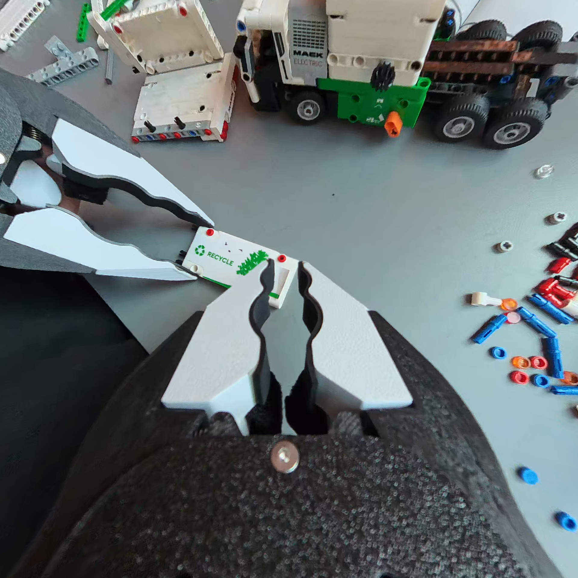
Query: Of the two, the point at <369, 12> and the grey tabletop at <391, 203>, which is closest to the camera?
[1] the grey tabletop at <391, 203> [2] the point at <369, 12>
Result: [2]
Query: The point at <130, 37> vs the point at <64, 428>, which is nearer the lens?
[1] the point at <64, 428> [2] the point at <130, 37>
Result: [1]
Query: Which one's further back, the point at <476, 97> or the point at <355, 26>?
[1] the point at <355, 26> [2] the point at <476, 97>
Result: [2]
